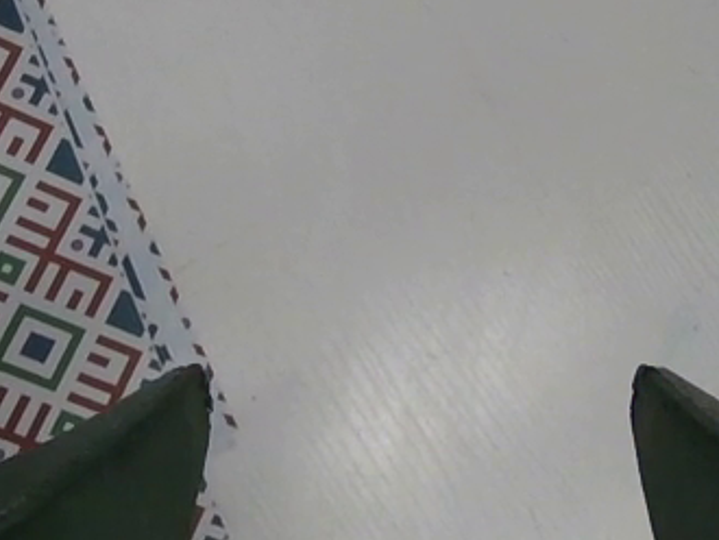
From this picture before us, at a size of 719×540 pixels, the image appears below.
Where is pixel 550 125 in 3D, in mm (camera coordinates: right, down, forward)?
(85, -65, 379)

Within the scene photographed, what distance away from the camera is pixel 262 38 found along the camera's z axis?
359mm

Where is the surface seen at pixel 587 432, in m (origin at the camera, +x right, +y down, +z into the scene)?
(0.096, 0.069, 0.354)

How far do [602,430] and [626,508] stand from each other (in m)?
0.034

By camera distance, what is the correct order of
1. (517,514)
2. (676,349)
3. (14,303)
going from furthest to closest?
(676,349) → (517,514) → (14,303)

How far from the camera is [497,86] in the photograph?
377mm

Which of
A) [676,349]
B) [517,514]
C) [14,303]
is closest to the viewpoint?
[14,303]

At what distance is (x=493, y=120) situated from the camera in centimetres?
37.3

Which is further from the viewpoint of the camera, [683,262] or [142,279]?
[683,262]

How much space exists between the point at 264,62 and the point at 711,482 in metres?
0.288

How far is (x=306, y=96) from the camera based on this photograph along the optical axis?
358 mm

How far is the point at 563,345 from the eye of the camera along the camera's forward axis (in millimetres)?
360

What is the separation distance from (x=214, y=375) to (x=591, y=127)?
199 millimetres

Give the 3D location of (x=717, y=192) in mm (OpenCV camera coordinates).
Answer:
(168, -36, 390)

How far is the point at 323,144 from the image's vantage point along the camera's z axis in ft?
1.165

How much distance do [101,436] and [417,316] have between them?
245 millimetres

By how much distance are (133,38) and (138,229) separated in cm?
7.8

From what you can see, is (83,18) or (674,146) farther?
(674,146)

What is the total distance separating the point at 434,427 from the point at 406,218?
8.7cm

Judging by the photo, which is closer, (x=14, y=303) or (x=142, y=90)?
(x=14, y=303)

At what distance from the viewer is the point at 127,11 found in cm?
35.0

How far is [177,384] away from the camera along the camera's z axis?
138 mm

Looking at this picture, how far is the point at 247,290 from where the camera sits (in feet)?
1.107
